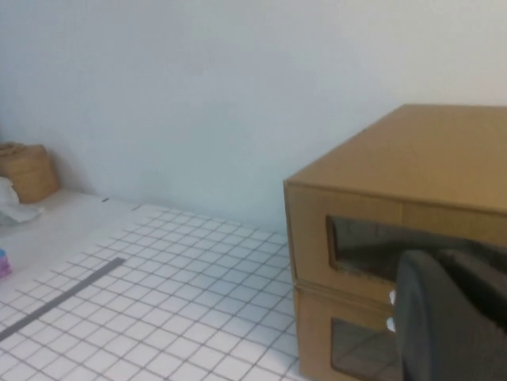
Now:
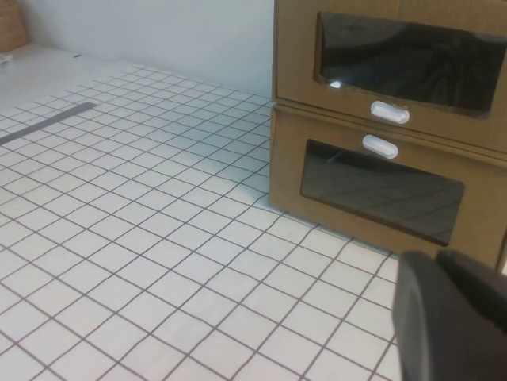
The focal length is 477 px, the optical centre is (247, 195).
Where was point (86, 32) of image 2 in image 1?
[113, 179]
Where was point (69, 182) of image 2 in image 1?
[104, 360]
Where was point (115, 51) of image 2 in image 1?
[140, 195]
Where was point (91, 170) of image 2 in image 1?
[125, 341]
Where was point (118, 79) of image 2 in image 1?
[144, 225]
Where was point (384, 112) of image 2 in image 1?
hidden
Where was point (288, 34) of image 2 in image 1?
[301, 228]
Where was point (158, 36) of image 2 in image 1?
[179, 181]
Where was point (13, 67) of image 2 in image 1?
[46, 220]
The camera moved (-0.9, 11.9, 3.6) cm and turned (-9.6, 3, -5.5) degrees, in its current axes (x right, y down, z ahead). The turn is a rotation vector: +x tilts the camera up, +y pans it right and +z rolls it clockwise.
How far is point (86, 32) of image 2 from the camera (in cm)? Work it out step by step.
In image 1: (113, 179)
Lens distortion: small
Corrected for the turn = (113, 179) rotated by (9.6, -3, 5.5) degrees = (88, 82)
Disparity in y = 82 - 32 = 50 px
Pixels from centre = 82 - 195 = -113 px
Depth = (focal length · move down - pixels from centre · move ahead) / disparity = (477 · 11.9 - (-113) · 3.6) / 50 = (5676.3 - (-406.8)) / 50 = 6083.1 / 50 = 121.7 cm
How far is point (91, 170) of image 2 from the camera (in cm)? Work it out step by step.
In image 1: (125, 341)
Lens distortion: small
Corrected for the turn = (125, 341) rotated by (9.6, -3, 5.5) degrees = (93, 246)
Disparity in y = 246 - 170 = 76 px
Pixels from centre = 246 - 195 = 51 px
Depth = (focal length · move down - pixels from centre · move ahead) / disparity = (477 · 11.9 - 51 · 3.6) / 76 = (5676.3 - 183.6) / 76 = 5492.7 / 76 = 72.3 cm
